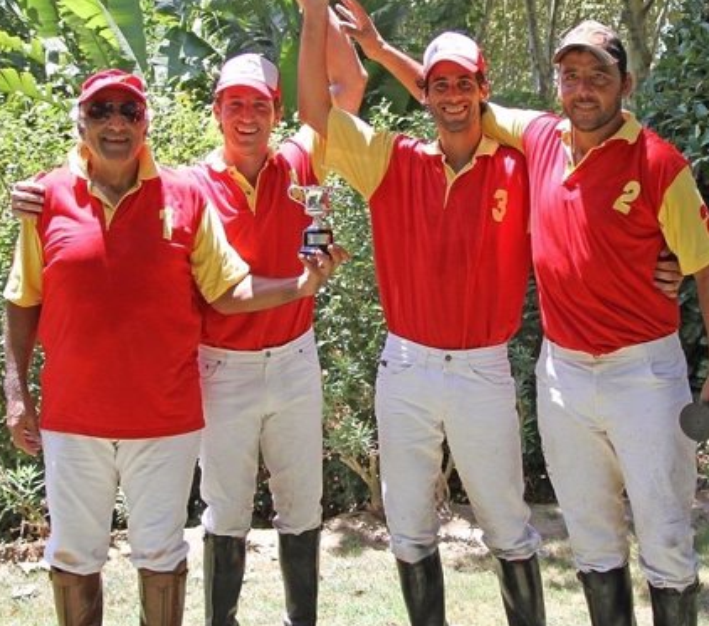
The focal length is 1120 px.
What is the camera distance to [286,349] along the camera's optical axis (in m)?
4.07

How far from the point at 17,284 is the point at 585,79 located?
1986 mm

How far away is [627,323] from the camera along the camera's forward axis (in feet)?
11.7

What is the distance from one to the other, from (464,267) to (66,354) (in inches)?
52.6

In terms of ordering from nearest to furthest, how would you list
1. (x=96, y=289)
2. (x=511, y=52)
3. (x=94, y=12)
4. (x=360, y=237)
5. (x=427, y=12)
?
(x=96, y=289)
(x=360, y=237)
(x=94, y=12)
(x=427, y=12)
(x=511, y=52)

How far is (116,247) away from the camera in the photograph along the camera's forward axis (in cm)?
355

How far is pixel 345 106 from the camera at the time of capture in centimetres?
416

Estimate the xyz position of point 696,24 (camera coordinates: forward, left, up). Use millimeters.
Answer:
(6772, -2117, 1787)

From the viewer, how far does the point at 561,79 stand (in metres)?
3.69

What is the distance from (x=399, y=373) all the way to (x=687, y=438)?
983mm

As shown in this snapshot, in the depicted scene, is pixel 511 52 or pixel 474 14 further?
pixel 511 52

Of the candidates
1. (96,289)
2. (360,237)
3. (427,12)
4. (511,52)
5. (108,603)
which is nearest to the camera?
(96,289)

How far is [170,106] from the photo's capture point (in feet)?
23.6

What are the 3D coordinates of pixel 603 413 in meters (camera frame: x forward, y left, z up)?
(3.63, -0.81, -0.33)

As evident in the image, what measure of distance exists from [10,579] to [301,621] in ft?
5.83

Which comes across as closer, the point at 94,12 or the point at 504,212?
the point at 504,212

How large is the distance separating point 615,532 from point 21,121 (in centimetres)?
434

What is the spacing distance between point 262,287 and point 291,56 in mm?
6831

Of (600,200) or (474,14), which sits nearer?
(600,200)

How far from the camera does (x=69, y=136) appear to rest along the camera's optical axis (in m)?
6.72

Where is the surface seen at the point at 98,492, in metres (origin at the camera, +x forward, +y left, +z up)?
(3.68, 0.83, -0.58)

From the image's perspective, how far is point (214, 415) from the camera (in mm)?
4009

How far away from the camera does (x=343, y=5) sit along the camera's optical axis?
13.9ft
